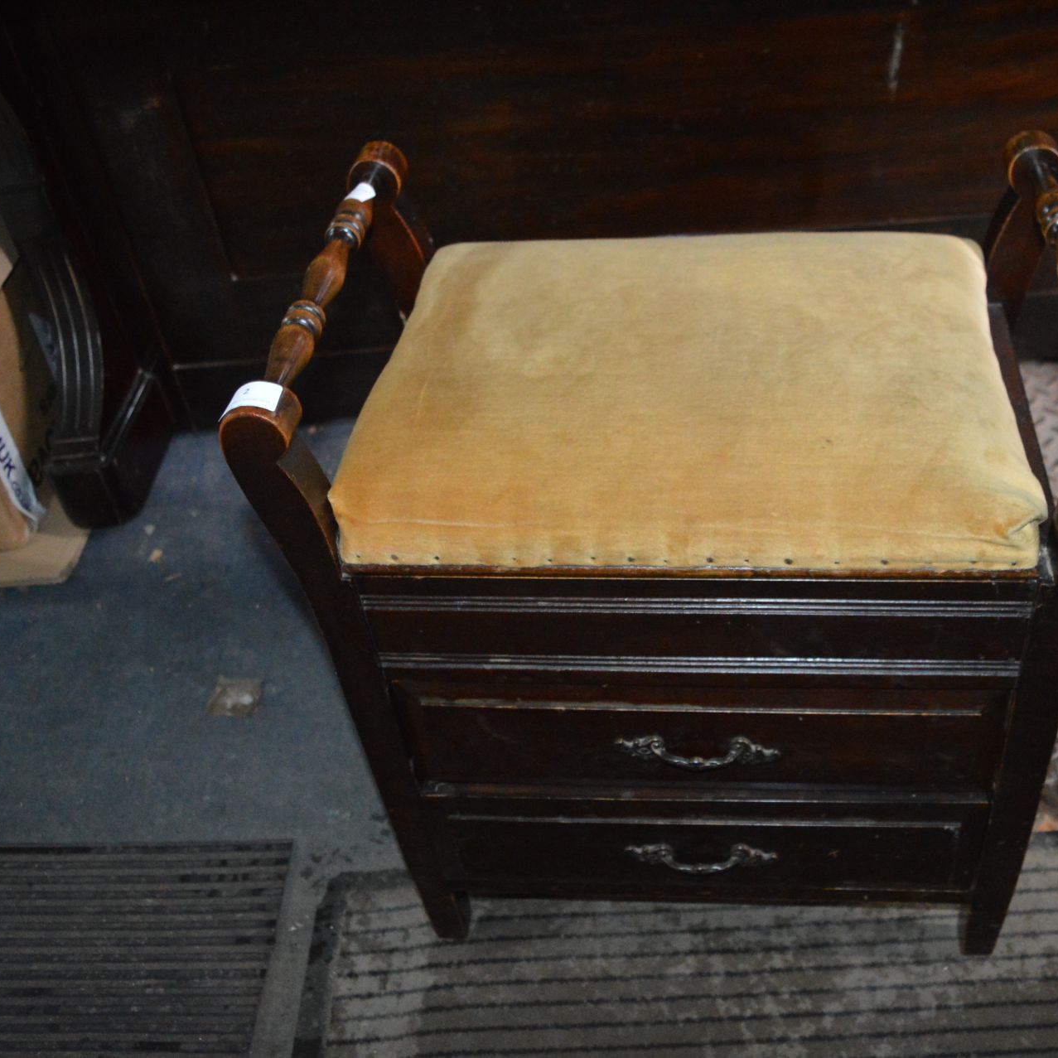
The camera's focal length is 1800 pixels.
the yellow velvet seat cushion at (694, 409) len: 17.3 in
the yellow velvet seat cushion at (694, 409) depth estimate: 47.8 in
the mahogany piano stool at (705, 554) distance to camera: 45.4 in
